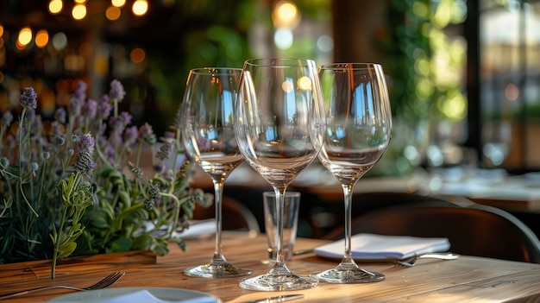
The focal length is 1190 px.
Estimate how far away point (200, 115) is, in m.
1.337
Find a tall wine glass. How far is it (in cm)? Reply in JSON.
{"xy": [279, 140], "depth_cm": 120.8}
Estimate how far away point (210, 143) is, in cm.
133.1
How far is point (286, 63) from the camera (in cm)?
122.0
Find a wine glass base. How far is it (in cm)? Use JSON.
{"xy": [279, 282], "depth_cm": 121.5}
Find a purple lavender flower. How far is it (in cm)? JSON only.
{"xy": [85, 155], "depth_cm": 122.0}
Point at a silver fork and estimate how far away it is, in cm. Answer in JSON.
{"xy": [424, 256], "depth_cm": 141.0}
